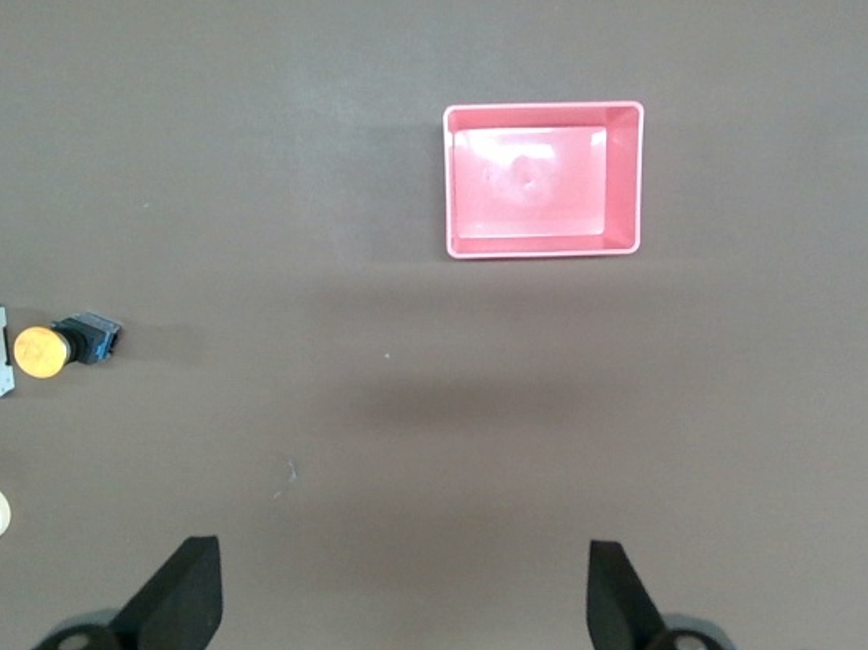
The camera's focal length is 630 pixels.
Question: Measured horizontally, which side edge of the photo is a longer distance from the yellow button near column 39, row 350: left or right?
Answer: right

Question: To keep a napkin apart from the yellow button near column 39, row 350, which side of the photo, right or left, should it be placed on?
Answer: right

